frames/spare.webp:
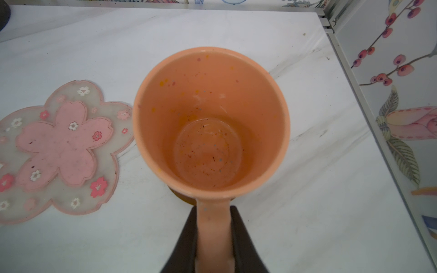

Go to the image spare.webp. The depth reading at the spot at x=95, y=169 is 166 millimetres.
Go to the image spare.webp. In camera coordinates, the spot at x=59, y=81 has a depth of 201 millimetres.
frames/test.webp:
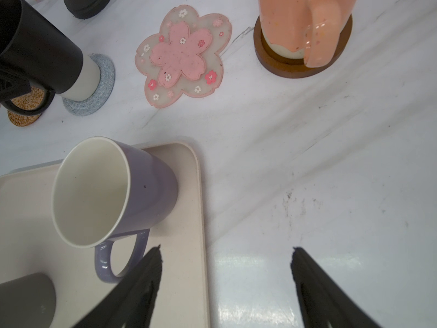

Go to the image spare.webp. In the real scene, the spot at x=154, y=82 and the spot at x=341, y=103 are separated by 259 millimetres, point to point.
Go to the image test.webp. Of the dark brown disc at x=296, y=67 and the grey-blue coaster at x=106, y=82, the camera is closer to the dark brown disc.
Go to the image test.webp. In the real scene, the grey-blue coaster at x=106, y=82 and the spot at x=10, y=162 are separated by 234 millimetres, point to point.
